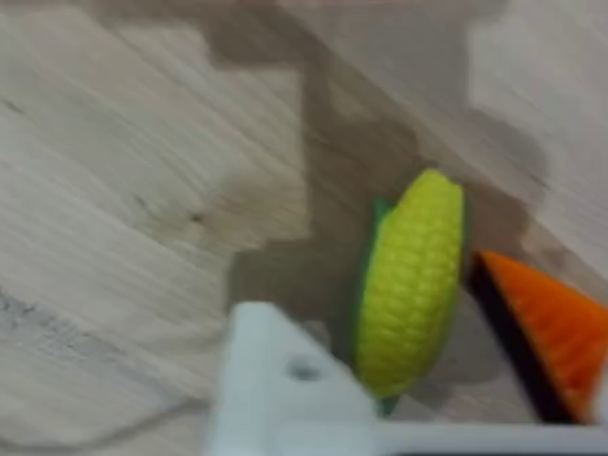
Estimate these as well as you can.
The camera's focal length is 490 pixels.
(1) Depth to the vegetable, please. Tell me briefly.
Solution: About 169 mm.
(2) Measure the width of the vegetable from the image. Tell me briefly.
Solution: 32 mm
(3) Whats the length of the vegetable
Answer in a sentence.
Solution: It comes to about 87 mm.
